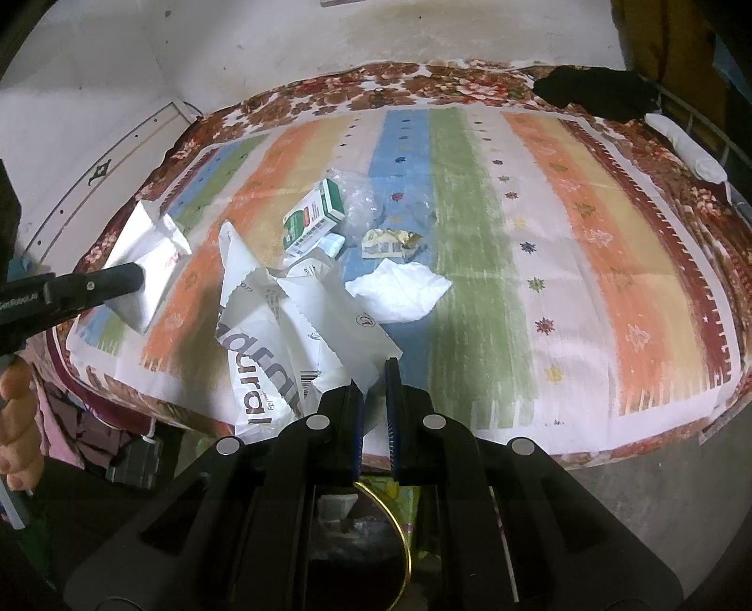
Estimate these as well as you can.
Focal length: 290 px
1. Would the striped cloth near x=564, y=235 appear on the left or right if this photo were shown unmirrored?
right
2. Sharing only one half of the picture, right or left, which half would mostly show the striped cloth near x=564, y=235?
right
